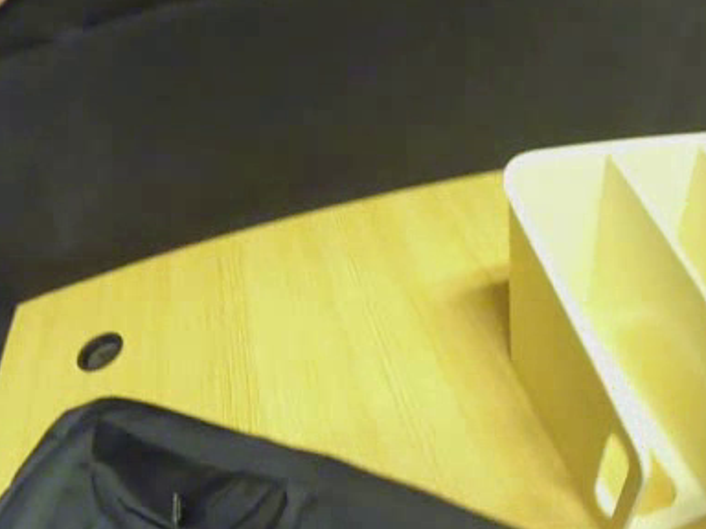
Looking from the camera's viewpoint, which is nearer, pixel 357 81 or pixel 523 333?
pixel 523 333

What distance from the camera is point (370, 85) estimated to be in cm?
60.8

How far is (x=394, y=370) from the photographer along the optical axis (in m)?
0.50

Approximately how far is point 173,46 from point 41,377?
1.345 feet

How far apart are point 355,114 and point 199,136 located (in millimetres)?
171

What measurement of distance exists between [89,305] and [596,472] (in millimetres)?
614

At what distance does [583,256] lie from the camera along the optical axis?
0.45 m

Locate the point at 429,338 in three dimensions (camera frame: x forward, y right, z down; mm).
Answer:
(521, 68, 76)

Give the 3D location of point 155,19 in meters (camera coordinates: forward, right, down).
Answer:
(0.508, -0.210, -0.269)

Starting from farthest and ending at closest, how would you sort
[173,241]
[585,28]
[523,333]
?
[173,241], [585,28], [523,333]

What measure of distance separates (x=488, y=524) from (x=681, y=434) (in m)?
0.16

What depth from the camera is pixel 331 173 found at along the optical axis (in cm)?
68.6

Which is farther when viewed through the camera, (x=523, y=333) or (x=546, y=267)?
(x=523, y=333)

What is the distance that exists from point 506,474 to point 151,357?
1.247 feet

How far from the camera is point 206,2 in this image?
19.95 inches

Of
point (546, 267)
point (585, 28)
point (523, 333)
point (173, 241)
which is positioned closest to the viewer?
point (546, 267)

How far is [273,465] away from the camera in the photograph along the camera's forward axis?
416 millimetres

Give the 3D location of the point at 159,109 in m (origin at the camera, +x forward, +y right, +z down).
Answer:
(0.583, -0.213, -0.187)

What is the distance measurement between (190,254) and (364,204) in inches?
8.86

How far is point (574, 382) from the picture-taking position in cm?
31.7

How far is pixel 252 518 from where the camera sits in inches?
14.63

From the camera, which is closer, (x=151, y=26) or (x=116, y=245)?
(x=151, y=26)

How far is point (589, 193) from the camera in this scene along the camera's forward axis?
41.5cm
